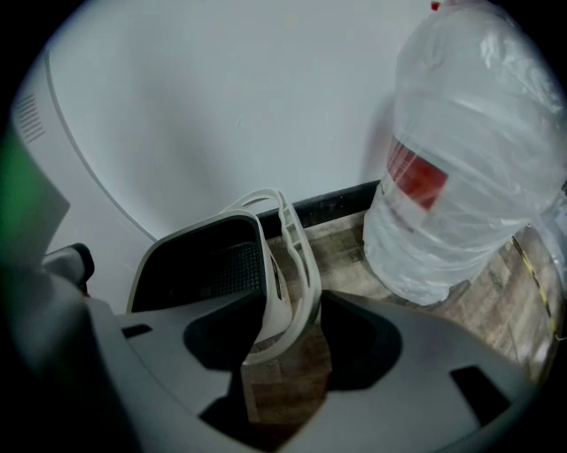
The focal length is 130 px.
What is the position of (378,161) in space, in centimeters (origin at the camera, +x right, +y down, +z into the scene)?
(23.4, -16.2, 27.9)

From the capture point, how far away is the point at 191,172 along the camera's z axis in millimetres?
217

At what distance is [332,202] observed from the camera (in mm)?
337

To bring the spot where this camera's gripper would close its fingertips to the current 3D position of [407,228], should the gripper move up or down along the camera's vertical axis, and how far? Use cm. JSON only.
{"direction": "up", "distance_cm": 4.8}

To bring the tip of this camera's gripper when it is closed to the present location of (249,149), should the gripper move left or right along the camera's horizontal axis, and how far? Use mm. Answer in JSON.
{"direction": "left", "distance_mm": 59}

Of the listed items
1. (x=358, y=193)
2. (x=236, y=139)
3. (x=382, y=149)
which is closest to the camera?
(x=236, y=139)

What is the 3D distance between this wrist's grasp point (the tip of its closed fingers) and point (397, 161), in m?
0.226

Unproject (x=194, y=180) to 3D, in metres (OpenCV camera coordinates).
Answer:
(-0.185, -0.090, 0.231)

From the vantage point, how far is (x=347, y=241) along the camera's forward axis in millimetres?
343

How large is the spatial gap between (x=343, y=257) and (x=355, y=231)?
0.087m

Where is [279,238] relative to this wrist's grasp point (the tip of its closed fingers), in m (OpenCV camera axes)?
(-0.012, -0.015, 0.274)

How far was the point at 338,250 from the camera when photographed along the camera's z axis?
13.12 inches

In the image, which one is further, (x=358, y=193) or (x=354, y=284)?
(x=358, y=193)

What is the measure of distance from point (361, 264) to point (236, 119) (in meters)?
0.400

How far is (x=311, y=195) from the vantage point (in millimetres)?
323

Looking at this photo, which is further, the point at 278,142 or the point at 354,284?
the point at 354,284

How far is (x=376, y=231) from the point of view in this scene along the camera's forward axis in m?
0.230

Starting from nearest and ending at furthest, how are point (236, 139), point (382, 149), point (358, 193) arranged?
point (236, 139), point (382, 149), point (358, 193)

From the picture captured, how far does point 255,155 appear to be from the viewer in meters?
0.227

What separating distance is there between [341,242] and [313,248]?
0.258ft

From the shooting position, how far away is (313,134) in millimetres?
217

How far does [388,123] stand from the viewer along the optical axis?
0.207m

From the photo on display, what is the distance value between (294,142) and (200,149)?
171 millimetres

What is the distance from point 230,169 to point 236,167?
0.041ft

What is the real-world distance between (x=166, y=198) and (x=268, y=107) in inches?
10.98

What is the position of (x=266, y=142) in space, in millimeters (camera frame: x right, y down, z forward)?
(-36, -148, 215)

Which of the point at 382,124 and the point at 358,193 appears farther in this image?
the point at 358,193
